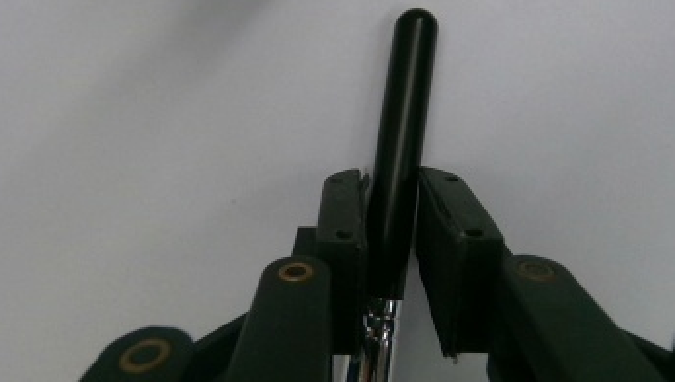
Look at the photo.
Which is at less depth: the point at <127, 43> or the black-handled brush at <404, 94>?
(A) the black-handled brush at <404, 94>
(B) the point at <127, 43>
-> A
the depth at the point at <445, 92>?
(A) 11 cm
(B) 8 cm
-> A
Roughly how far is the point at <674, 225> from the black-handled brush at <404, 94> in the actual scene?
(A) 5 cm
(B) 8 cm
-> B
What distance separates the point at <562, 295> from the camera?
(A) 9 cm
(B) 6 cm
(C) 13 cm
(D) 19 cm
-> B
Measure the straight-line distance from the point at <617, 178> to the point at <562, 295>.
(A) 6 cm
(B) 3 cm
-> A
Depth of the point at <184, 248> from the viewer?
(A) 6 cm
(B) 11 cm
-> B
